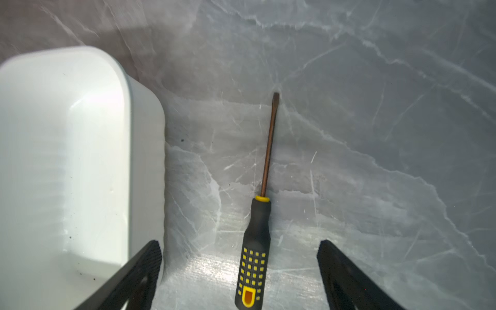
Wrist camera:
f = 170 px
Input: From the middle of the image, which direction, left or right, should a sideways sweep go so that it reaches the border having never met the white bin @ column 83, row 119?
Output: Right
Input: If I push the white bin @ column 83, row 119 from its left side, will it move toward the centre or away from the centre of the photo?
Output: Toward the centre
